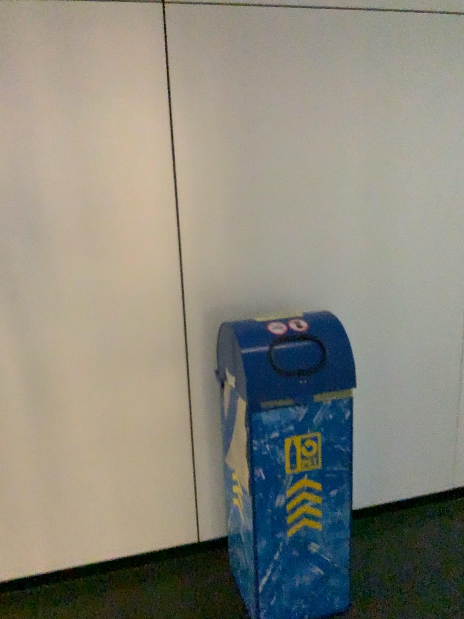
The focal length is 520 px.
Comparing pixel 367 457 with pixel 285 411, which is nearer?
pixel 285 411

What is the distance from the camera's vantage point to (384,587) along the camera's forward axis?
6.60 ft

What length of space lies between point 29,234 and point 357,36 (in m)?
1.39

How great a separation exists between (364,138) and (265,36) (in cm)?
53

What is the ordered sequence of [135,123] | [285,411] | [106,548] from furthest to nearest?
[106,548], [135,123], [285,411]

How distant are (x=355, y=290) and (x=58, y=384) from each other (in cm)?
123

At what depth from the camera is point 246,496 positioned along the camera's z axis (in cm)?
186

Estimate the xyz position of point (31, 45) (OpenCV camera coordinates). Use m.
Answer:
(-0.64, -0.82, 1.66)

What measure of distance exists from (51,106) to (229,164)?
64 cm

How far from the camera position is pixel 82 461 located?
2.01 metres

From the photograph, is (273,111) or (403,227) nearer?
(273,111)

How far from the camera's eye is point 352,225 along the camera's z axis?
2074 millimetres

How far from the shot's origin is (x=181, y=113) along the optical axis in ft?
5.97

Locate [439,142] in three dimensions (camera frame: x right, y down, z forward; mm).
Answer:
(843, -645, 2094)

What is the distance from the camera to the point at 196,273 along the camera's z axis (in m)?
1.96

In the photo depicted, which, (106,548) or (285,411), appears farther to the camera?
(106,548)

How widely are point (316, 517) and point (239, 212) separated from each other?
1.12 metres

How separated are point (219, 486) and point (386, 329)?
0.97 meters

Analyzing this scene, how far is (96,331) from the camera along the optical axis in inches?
75.5

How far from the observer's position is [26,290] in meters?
1.82

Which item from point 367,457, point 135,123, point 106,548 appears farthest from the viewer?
point 367,457

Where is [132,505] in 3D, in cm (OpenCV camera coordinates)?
(-40, 82, 211)

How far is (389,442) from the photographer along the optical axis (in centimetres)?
235
